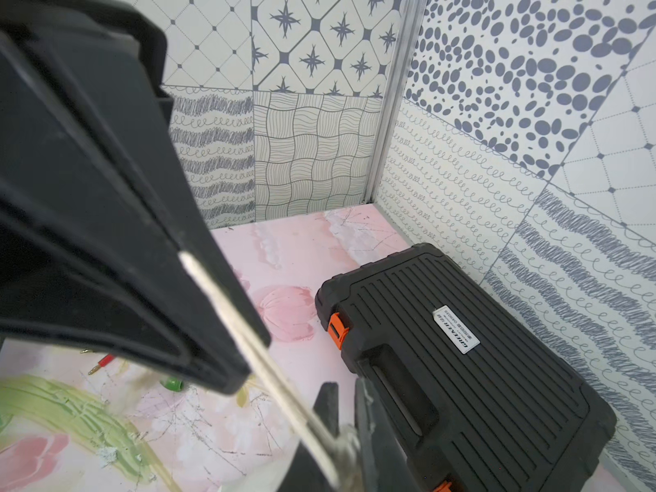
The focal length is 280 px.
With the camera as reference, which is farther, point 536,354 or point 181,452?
point 536,354

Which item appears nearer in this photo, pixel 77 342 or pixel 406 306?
pixel 77 342

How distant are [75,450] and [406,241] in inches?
25.23

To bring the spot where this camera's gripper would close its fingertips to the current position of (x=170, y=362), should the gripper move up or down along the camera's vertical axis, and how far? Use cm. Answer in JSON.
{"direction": "up", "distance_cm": 2.3}

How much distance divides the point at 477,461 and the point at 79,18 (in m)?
0.413

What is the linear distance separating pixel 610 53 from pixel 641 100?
6.7cm

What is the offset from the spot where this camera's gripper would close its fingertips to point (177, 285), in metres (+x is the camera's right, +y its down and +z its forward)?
(-0.037, -0.041, -0.038)

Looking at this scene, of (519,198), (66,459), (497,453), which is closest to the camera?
(497,453)

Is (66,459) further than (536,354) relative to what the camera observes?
No

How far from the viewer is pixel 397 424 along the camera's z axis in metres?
0.338

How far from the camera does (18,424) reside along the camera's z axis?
34.1 centimetres

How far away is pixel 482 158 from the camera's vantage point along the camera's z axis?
49.2cm

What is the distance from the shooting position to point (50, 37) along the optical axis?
0.058 m

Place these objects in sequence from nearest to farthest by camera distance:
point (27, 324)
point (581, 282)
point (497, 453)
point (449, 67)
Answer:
point (27, 324) < point (497, 453) < point (581, 282) < point (449, 67)

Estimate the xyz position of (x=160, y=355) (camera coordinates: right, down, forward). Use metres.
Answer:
(-0.039, 0.024, 0.067)

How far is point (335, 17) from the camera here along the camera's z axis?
518 mm

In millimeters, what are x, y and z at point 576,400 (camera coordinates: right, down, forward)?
(335, 194, 354)

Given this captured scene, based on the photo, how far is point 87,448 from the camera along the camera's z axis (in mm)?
332

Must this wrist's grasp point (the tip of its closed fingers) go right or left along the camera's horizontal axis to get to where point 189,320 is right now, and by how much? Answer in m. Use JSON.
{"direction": "left", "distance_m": 0.034}

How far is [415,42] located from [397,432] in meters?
0.684

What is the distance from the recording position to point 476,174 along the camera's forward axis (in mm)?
508

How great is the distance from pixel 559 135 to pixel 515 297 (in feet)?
0.847

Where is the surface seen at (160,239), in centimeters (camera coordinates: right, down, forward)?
(-3.4, -0.1, 5.9)

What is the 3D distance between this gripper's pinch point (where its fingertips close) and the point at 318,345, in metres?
0.373

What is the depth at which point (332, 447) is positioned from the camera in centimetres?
6.8

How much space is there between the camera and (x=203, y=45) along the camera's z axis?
46.4 centimetres

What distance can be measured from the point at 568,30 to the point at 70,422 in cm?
78.3
